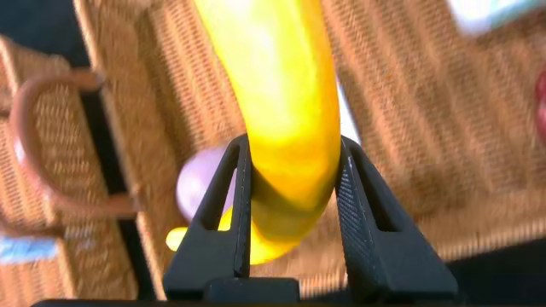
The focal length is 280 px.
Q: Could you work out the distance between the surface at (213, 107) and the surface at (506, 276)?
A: 27.8 centimeters
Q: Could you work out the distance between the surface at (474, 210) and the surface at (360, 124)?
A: 10.6 centimeters
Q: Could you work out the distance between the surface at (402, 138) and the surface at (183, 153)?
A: 20.2 centimeters
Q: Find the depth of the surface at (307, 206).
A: 11.6 centimeters
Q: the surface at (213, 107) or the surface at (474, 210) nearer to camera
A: The surface at (474, 210)
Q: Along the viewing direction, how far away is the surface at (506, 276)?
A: 20.5 centimeters
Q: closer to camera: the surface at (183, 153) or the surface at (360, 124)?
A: The surface at (360, 124)
